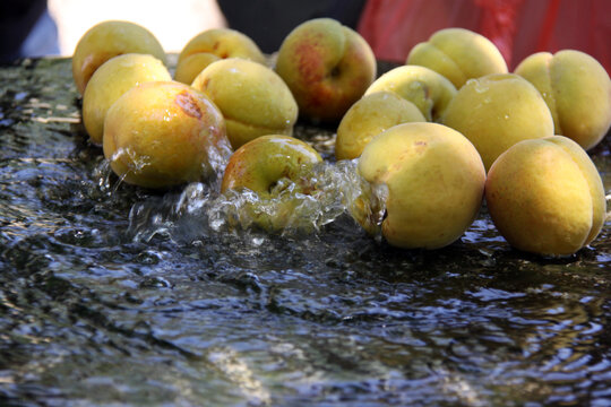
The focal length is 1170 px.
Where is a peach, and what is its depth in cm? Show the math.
Position in the image: (164, 136)
Edge pixels: (104, 130), (229, 143)
Apparent size = √((229 − 104)² + (143 − 130)²) = 126 px
Physical size ≈ 6.3 cm
Distance from the camera = focal length × physical size / apparent size = 1170 × 6.3 / 126 = 58.5 cm
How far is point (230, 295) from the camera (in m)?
0.47
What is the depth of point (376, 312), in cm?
45.9
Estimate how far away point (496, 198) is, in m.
0.53
